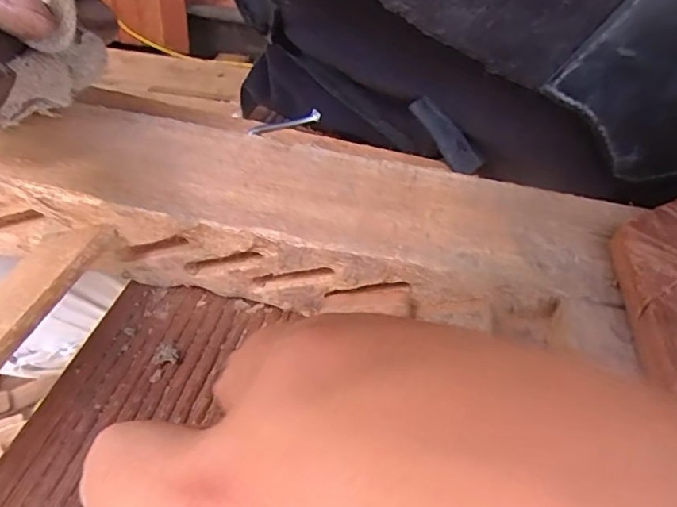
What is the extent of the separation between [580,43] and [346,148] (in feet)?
0.367

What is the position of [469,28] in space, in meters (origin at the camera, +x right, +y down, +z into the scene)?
(0.040, -0.068, 0.169)

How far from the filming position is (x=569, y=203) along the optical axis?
0.208 m

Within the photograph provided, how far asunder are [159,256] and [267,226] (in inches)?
1.66

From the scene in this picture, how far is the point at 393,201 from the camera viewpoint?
19.8cm

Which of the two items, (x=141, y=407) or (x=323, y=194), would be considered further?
(x=323, y=194)

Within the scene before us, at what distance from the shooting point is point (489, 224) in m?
0.192

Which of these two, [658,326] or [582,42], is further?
[582,42]

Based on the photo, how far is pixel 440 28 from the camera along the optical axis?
172 mm

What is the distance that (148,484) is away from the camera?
83 mm

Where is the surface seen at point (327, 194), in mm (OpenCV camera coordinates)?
(-4, -21, 197)

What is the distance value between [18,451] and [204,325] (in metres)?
0.065

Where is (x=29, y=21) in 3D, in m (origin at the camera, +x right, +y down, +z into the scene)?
(-0.094, -0.071, 0.173)

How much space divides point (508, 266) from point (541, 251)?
1.6 cm

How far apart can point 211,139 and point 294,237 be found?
0.226 ft

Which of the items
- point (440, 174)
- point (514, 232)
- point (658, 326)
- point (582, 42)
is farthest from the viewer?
point (440, 174)

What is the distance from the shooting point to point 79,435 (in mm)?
153

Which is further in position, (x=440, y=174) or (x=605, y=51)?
(x=440, y=174)

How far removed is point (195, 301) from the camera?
198mm

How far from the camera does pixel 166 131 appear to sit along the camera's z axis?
218 mm

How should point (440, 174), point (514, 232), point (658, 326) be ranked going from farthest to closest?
point (440, 174) → point (514, 232) → point (658, 326)

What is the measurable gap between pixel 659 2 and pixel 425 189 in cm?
9.0

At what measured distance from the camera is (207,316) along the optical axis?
0.635 feet
